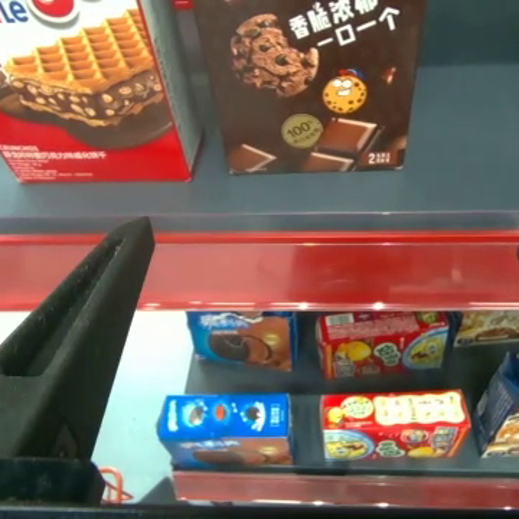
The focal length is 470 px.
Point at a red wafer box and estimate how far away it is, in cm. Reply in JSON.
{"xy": [389, 424], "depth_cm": 44.8}
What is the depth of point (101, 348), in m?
0.09
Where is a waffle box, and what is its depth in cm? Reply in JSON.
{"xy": [309, 58], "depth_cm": 18.5}
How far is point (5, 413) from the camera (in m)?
0.07
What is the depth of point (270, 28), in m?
0.18
